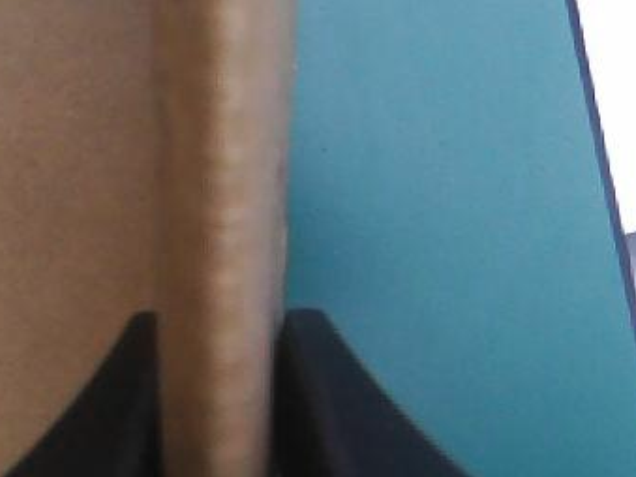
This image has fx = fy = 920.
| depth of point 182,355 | 4 in |
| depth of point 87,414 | 4 in |
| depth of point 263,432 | 4 in |
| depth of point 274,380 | 4 in |
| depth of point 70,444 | 3 in |
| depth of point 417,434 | 4 in |
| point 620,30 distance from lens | 20 in |
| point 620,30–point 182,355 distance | 18 in |
